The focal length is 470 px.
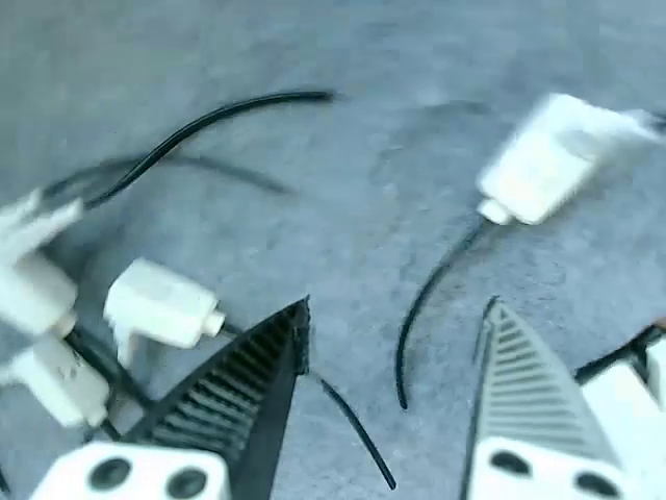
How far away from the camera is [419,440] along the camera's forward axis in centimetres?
27.4

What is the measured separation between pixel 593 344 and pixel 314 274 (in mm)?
145

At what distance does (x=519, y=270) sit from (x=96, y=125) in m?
0.21

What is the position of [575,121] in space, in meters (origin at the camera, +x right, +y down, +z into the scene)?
(0.094, -0.050, 0.182)

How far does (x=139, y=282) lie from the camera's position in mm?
243

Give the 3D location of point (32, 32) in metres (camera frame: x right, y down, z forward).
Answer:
(-0.137, -0.100, 0.213)

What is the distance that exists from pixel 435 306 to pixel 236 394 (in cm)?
16.2

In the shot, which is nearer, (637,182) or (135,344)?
(637,182)

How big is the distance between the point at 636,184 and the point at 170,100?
213mm

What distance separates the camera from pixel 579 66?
193mm

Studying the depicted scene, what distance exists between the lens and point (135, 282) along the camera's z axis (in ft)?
0.80

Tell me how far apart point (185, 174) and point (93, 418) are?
16.2 cm

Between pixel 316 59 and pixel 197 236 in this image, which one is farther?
pixel 197 236

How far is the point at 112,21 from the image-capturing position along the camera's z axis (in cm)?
20.8

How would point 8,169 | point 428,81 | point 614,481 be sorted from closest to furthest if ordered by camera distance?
point 614,481 → point 428,81 → point 8,169

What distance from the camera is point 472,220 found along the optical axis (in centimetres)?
22.1

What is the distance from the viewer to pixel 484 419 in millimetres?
85

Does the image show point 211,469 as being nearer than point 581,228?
Yes

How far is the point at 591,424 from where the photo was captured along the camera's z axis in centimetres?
8.3

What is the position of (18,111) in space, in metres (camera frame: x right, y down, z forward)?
(-0.153, -0.068, 0.229)

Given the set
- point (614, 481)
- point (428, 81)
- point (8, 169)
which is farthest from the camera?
point (8, 169)

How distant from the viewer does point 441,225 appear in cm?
22.5

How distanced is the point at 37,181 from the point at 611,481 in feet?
0.88
